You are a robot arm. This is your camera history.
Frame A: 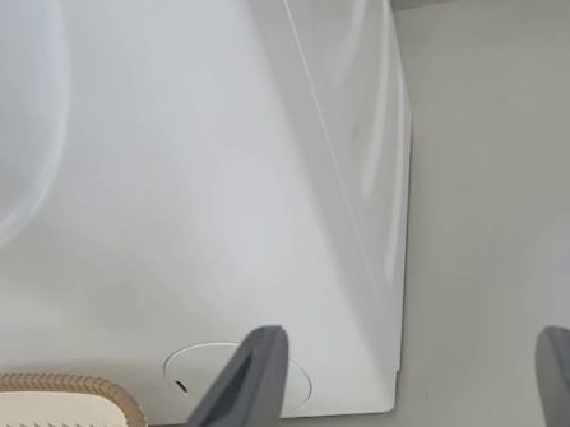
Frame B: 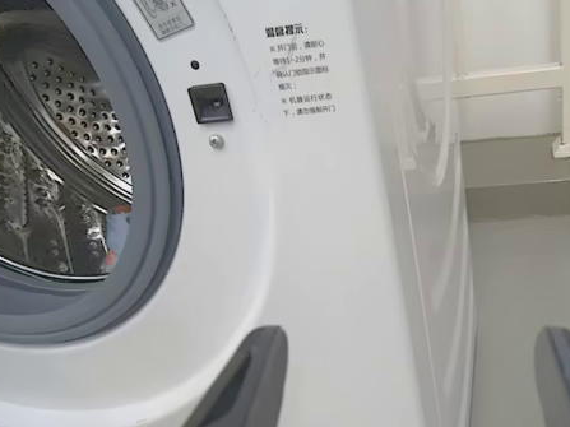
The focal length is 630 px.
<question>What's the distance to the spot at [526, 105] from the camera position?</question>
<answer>Approximately 116 centimetres</answer>
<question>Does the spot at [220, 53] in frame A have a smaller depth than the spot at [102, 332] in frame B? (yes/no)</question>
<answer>Yes</answer>
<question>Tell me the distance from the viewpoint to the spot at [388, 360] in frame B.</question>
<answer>Approximately 41 centimetres</answer>
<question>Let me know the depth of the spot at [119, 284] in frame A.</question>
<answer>Approximately 41 centimetres</answer>
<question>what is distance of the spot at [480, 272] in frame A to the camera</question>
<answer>Approximately 58 centimetres</answer>
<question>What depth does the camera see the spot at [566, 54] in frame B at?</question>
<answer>Approximately 103 centimetres</answer>
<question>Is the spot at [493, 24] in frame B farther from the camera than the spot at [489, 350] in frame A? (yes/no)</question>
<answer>Yes</answer>
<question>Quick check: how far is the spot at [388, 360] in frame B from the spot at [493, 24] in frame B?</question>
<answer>Approximately 84 centimetres</answer>
